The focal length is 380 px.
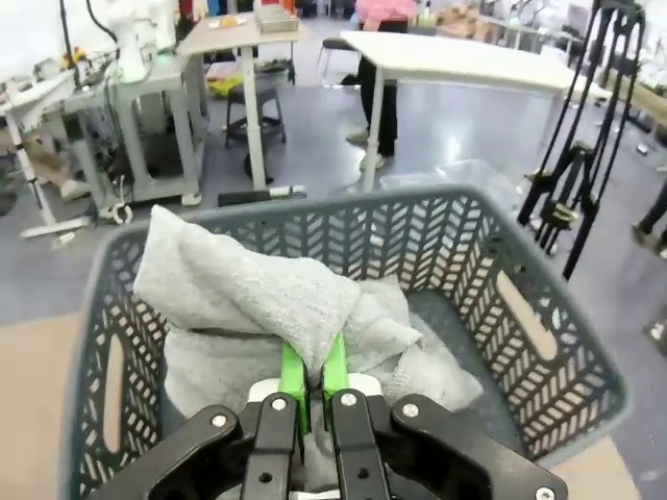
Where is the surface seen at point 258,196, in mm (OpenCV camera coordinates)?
(-382, -329, 1931)

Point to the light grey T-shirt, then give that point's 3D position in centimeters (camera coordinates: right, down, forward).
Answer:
[250,302], at (-2.8, 1.4, 12.6)

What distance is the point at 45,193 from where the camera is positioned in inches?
79.36

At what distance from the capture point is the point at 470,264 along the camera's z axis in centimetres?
32.1

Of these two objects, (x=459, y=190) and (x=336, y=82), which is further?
(x=336, y=82)

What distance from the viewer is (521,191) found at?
2195 millimetres

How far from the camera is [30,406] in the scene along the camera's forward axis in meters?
0.257

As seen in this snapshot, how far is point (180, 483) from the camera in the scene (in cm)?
7.8

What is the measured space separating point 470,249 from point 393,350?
0.662 feet

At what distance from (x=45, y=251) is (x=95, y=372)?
2.012 meters

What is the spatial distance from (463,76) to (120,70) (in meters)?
1.439

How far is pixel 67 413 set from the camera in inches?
5.89

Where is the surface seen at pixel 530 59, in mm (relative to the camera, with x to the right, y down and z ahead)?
(956, -964, 1473)

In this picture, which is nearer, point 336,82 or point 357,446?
point 357,446

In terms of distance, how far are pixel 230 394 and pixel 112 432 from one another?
0.700ft

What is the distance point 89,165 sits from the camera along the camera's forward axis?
5.416 ft

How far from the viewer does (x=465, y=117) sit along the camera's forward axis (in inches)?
120.61

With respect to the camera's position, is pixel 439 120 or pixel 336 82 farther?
pixel 336 82
